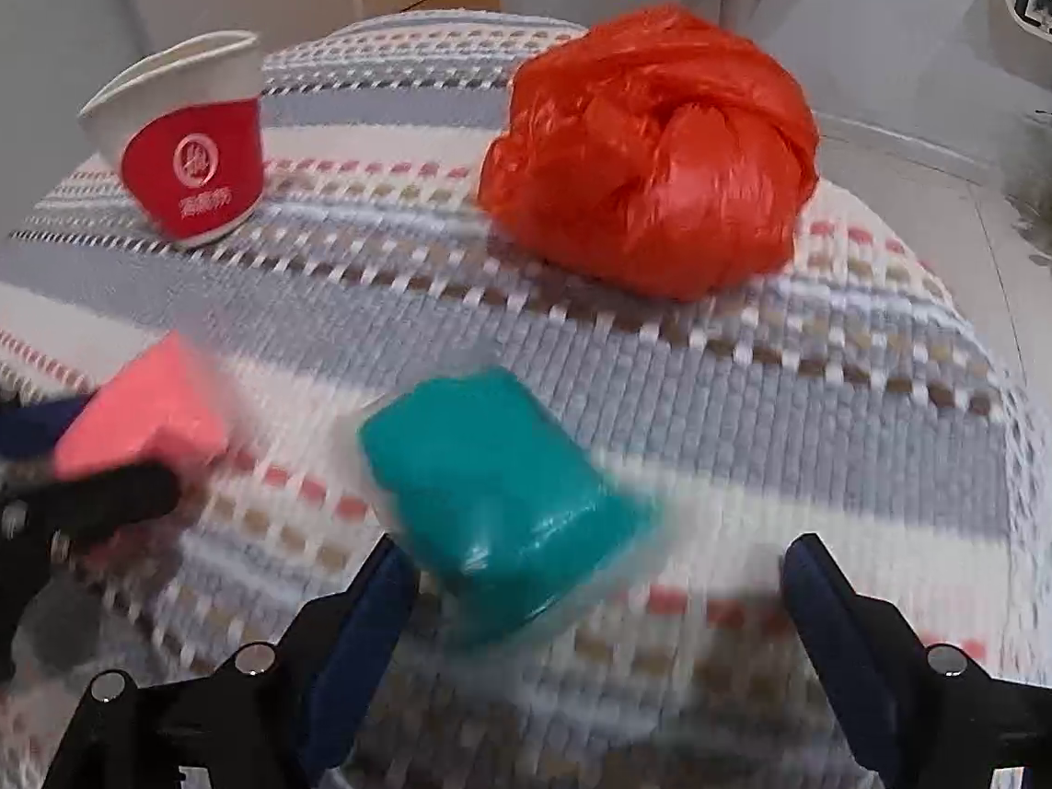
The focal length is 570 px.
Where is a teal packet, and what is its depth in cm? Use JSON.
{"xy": [505, 485], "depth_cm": 10.3}
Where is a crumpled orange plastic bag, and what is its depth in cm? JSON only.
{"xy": [653, 144], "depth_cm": 12.9}
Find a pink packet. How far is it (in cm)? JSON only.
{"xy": [144, 421], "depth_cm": 11.0}
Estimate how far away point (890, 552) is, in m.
0.119
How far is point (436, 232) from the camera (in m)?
0.175
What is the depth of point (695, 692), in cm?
10.6
